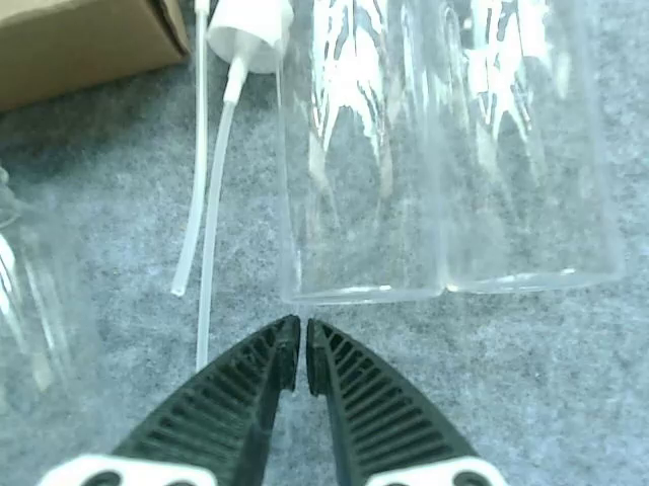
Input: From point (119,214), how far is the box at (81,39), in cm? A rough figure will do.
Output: About 5 centimeters.
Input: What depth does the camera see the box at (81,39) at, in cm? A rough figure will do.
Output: About 12 centimeters.
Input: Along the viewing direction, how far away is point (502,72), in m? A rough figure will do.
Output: About 0.15 meters.
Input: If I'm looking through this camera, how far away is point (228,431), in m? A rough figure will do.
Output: About 0.09 meters.
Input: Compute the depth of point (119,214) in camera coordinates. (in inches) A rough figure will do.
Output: About 6 inches.
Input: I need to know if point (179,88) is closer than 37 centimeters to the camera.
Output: Yes.
